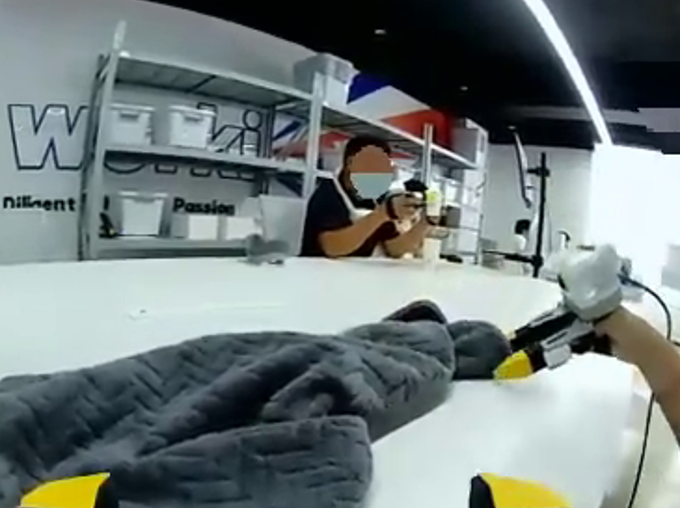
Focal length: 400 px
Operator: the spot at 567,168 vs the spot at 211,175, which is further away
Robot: The spot at 567,168.
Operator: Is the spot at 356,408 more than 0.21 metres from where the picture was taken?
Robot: Yep.
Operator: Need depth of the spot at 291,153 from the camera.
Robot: 3.36 metres.
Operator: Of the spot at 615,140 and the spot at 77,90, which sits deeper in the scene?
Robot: The spot at 615,140.
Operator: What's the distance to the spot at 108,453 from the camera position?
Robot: 0.19 metres.
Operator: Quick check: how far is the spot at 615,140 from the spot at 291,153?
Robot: 4.76 metres.
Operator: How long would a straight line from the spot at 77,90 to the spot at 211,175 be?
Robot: 1.27 metres.
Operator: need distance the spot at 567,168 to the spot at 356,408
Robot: 6.24 metres.
